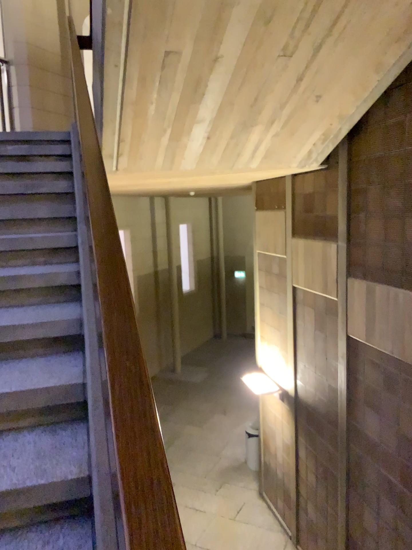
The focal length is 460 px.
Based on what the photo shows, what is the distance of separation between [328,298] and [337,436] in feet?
4.87

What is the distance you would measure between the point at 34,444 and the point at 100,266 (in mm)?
1015

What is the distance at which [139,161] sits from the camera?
4234 mm

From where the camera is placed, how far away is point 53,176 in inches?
121

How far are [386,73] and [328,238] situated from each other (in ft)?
5.83

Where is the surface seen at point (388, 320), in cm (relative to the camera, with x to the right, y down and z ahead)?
(155, 43, 390)

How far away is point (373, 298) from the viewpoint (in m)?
4.11

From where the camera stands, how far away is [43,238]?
2.50 metres

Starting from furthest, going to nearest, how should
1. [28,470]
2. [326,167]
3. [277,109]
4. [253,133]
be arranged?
1. [326,167]
2. [253,133]
3. [277,109]
4. [28,470]

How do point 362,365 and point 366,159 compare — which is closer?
point 366,159

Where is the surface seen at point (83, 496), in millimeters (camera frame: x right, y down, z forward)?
(-350, 655, 1328)

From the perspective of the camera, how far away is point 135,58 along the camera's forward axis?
9.56 feet

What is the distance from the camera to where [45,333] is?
1867mm

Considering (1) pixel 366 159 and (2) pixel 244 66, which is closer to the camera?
(2) pixel 244 66

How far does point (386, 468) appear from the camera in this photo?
162 inches

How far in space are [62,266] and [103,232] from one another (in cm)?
157

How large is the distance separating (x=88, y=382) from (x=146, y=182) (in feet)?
12.5

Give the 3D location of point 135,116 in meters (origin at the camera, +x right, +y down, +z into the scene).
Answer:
(-0.53, -1.15, 3.46)

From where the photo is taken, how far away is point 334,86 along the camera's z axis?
3482 millimetres

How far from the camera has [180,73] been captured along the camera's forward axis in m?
3.10

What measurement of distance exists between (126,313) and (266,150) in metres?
4.04

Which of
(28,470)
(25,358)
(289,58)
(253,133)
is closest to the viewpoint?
(28,470)
